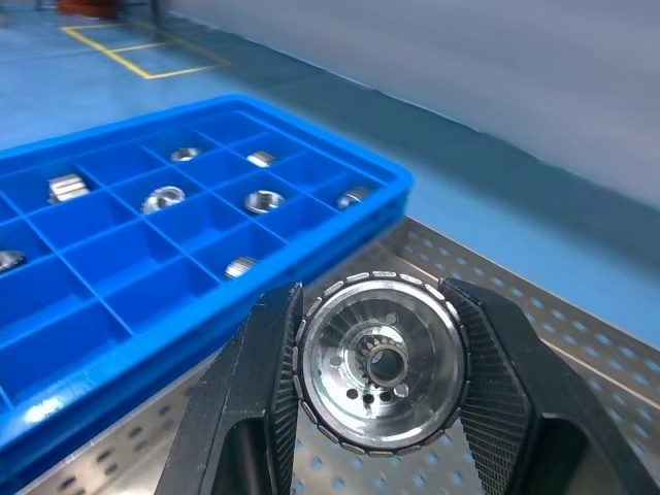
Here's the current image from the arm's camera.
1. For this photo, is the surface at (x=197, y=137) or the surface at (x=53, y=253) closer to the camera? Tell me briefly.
Going with the surface at (x=53, y=253).
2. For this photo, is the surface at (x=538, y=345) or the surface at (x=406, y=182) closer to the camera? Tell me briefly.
Going with the surface at (x=538, y=345).
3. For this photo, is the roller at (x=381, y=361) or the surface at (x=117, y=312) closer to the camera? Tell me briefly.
Going with the roller at (x=381, y=361).
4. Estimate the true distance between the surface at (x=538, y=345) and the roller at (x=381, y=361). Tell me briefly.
Somewhere around 30 mm.
